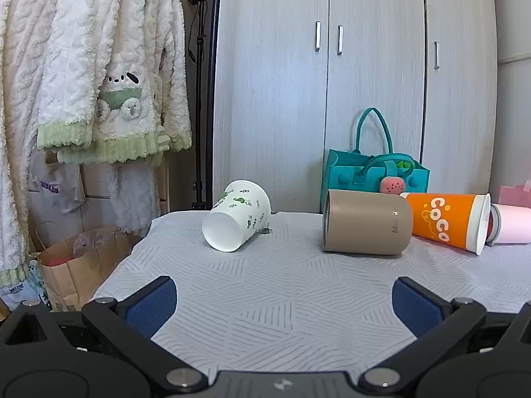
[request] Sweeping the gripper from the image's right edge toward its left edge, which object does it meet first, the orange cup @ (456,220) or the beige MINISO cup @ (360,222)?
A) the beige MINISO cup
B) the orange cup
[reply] B
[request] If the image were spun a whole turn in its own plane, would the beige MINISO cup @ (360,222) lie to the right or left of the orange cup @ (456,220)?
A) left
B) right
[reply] A
